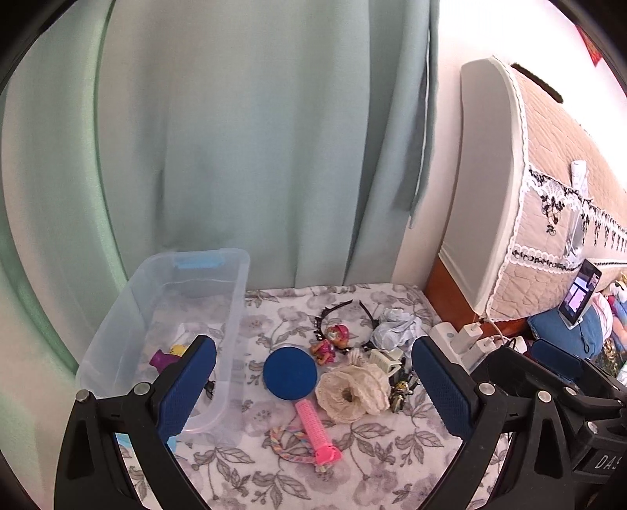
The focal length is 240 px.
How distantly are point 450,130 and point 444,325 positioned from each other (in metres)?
0.412

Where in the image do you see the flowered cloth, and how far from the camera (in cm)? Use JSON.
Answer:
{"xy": [352, 471], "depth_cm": 24.3}

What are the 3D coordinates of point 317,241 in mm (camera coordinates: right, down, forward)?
(10, -55, 461)

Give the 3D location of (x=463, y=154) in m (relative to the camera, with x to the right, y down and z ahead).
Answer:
(0.304, -0.230, 0.373)

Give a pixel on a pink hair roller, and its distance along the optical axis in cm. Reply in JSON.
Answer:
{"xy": [314, 426], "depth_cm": 28.5}

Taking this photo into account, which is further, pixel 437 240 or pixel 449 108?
pixel 437 240

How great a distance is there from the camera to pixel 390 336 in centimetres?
37.5

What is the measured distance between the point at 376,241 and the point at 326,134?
0.806 feet

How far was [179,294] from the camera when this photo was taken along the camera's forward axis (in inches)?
17.02

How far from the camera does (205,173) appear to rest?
0.342 metres

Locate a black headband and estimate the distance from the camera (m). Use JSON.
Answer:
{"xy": [336, 312], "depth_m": 0.509}

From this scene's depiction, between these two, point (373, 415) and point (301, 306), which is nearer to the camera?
point (373, 415)

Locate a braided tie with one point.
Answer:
(284, 443)

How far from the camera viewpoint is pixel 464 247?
0.409 m

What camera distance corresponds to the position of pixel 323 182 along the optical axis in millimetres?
377

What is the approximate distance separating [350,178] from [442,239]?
307 millimetres

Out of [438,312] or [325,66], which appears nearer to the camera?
[325,66]

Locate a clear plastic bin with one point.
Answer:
[235, 314]

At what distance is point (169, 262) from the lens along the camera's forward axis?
391 millimetres

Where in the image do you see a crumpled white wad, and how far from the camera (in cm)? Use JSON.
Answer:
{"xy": [395, 326], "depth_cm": 39.9}

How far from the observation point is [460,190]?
1.331ft

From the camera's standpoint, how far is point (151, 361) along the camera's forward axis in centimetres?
31.6

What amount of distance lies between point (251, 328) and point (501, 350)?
1.457 feet
